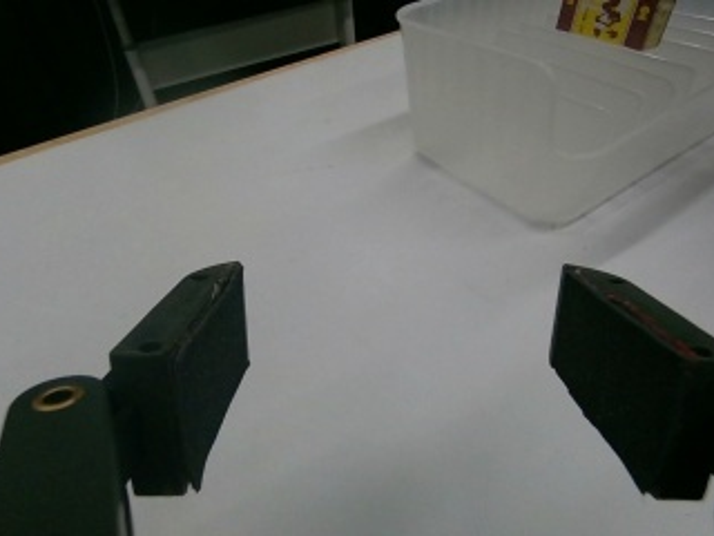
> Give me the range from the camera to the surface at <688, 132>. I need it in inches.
Around 11.7in.
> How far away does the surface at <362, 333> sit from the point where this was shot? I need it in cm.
Around 23.0cm.
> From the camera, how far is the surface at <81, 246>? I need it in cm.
Around 29.7cm.
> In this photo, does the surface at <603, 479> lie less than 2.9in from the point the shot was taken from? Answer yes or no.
No.
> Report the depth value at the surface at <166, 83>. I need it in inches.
Around 63.9in.
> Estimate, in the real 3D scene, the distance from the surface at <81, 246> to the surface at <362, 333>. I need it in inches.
Around 7.5in.
